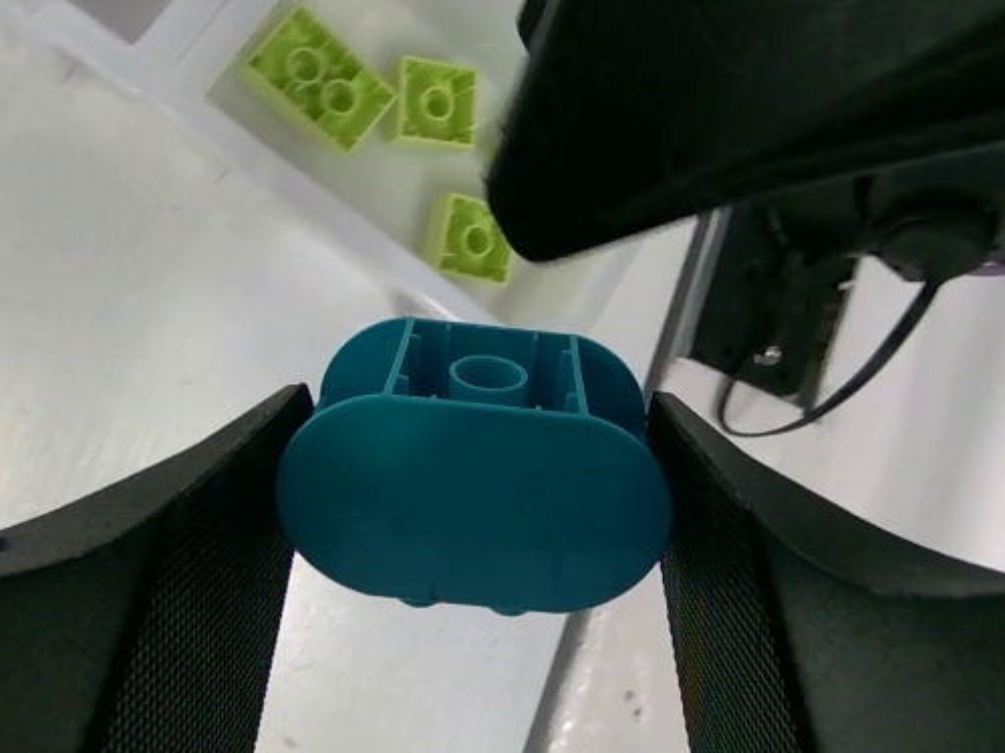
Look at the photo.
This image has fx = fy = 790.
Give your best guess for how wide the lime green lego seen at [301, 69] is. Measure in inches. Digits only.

1.9

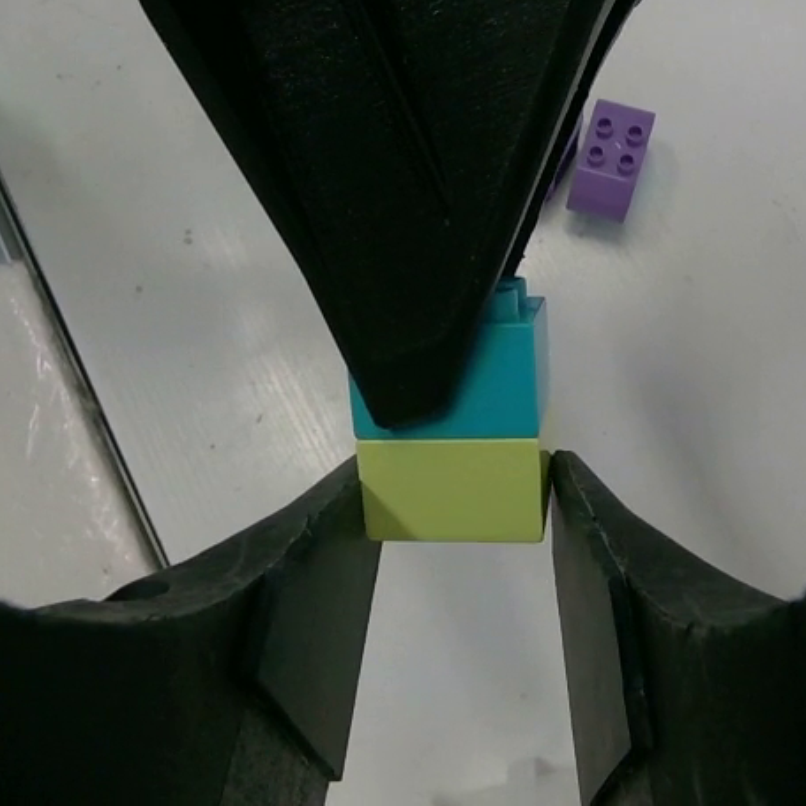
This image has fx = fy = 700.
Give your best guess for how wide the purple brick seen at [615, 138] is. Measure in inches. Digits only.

1.3

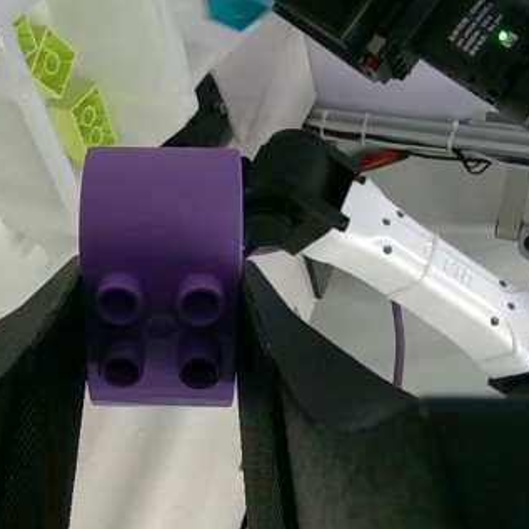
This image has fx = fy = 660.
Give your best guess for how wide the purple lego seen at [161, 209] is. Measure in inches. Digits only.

1.2

